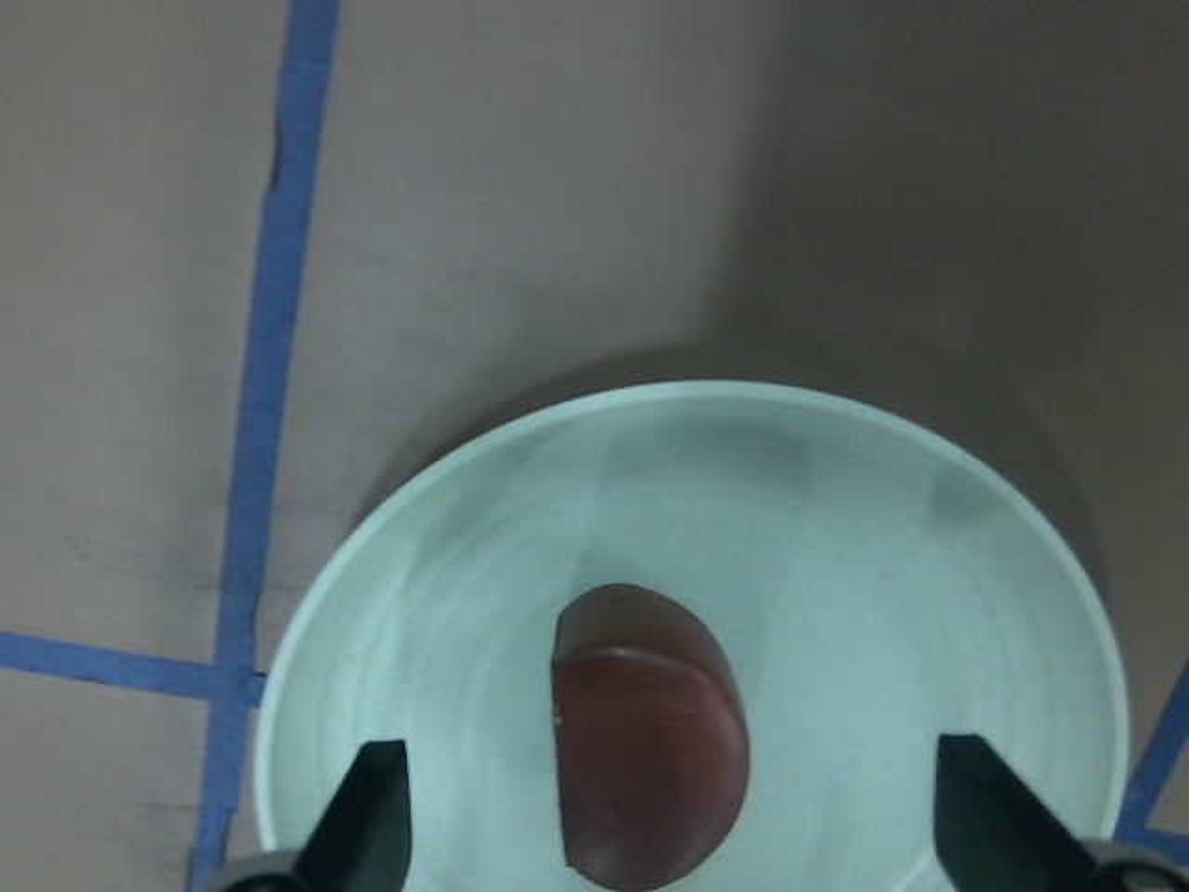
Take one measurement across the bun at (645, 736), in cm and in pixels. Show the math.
Actual span ≈ 4.0 cm
Edges: (556, 742), (747, 730)
Apparent span = √((747 − 556)² + (742 − 730)²) = 191 px
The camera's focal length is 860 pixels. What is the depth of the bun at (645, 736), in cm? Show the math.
Distance = focal length × actual span / apparent span = 860 × 4.0 / 191 = 18.0 cm
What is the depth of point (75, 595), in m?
0.207
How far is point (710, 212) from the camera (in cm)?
18.6
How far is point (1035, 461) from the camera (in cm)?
20.3
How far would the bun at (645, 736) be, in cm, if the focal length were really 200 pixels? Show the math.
Distance = focal length × actual span / apparent span = 200 × 4.0 / 191 = 4.2 cm
